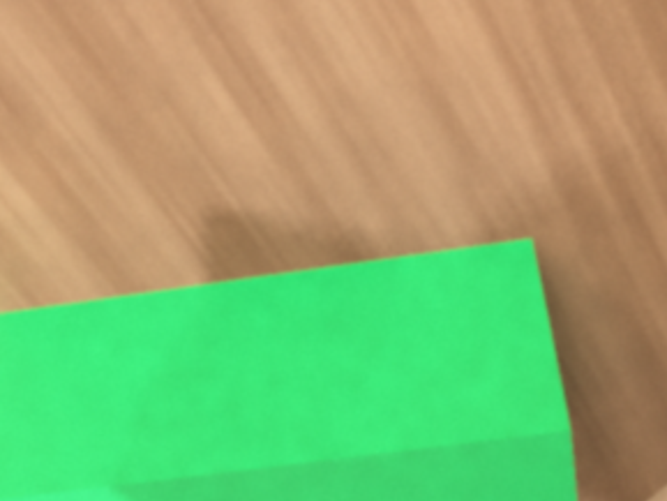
depth of the block at pixel column 236, row 462: 16 cm
the point at column 444, row 144 range from camera: 18 cm
estimated 3D distance, the point at column 174, row 432 to the block at pixel column 236, row 462: 1 cm
distance the point at column 444, row 144 to the point at column 356, row 255: 2 cm
depth of the point at column 356, row 255: 19 cm
sensor-to-point at column 8, row 497 distance: 17 cm
the point at column 425, row 264 observed depth: 19 cm
distance camera to the point at column 174, row 432: 17 cm
